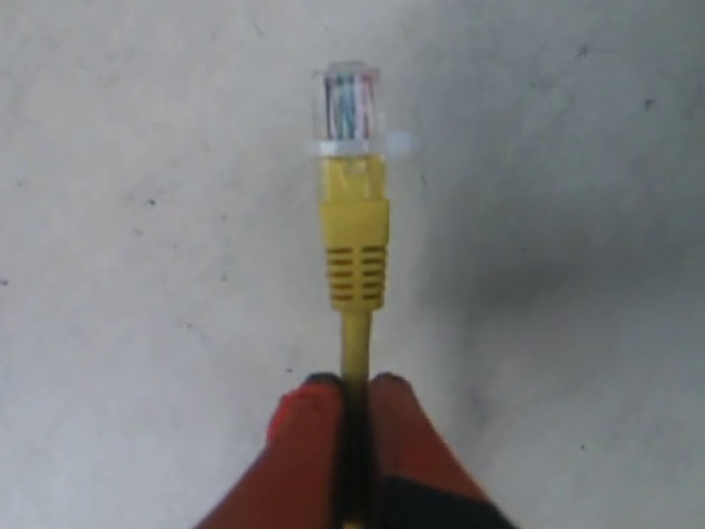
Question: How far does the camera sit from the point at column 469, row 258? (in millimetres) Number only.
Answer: 160

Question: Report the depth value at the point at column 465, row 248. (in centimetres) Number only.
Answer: 16.0

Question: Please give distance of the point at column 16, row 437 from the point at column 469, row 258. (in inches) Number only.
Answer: 4.3

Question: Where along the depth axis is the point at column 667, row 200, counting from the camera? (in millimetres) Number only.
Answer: 159

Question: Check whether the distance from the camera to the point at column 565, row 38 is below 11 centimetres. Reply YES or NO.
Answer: NO

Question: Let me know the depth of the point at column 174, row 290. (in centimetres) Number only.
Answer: 16.0

